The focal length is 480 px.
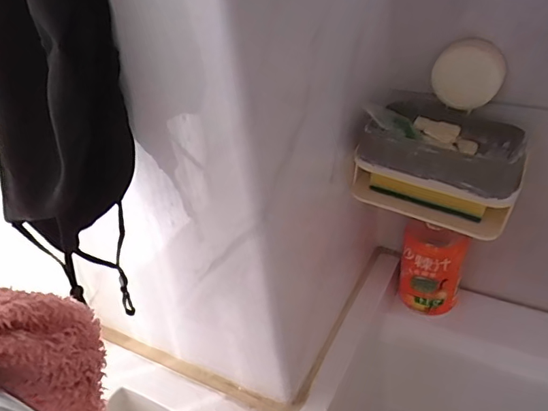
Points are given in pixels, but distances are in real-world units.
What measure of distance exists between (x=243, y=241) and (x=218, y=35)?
0.447 feet

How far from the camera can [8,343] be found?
18.5cm

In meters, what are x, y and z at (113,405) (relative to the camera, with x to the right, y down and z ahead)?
(-0.160, 0.200, 0.478)

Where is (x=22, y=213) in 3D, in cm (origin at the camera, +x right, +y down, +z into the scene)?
(-15.3, 0.5, 29.1)

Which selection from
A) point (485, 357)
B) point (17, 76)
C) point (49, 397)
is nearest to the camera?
point (49, 397)

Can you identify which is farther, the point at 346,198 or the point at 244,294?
the point at 346,198

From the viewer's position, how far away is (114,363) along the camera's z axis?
49.3cm

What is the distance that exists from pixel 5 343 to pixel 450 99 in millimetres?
364

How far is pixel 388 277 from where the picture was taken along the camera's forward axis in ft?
1.81

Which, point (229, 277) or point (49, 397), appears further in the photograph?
point (229, 277)

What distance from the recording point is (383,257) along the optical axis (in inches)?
22.36

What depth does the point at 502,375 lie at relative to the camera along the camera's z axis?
0.48 meters

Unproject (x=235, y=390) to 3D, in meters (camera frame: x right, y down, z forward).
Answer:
(-0.037, 0.174, 0.453)

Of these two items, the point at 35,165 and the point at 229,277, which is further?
the point at 229,277

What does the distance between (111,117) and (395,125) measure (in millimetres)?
227

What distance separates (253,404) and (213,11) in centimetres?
34.0

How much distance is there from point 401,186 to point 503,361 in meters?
0.22

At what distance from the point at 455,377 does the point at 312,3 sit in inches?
16.59

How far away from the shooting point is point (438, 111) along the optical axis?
1.382ft

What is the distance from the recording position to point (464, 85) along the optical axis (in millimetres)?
391

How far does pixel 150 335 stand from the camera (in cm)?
50.6

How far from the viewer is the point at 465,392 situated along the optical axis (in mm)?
518

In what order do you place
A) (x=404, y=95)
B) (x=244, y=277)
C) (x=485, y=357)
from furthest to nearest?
(x=485, y=357), (x=404, y=95), (x=244, y=277)
